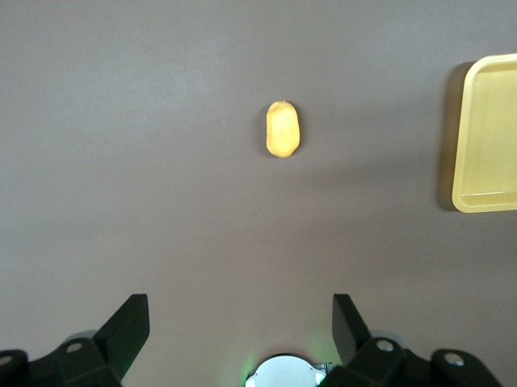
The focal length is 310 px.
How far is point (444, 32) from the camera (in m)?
0.49
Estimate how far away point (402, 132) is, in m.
0.54
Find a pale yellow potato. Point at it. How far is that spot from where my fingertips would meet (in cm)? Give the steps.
Where the fingertips would meet: at (241, 315), depth ~ 16.4 cm
Pale yellow potato: at (283, 135), depth ~ 50.8 cm
Forward = object depth - fingertip depth = 50.8 - 16.4 = 34.4 cm
Right of the fingertips ~ 4.6 cm
Down from the fingertips ~ -16.3 cm
Straight-line distance = sqrt(forward**2 + right**2 + down**2) = sqrt(34.4**2 + 4.6**2 + (-16.3)**2) = 38.3 cm
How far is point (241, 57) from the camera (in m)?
0.52
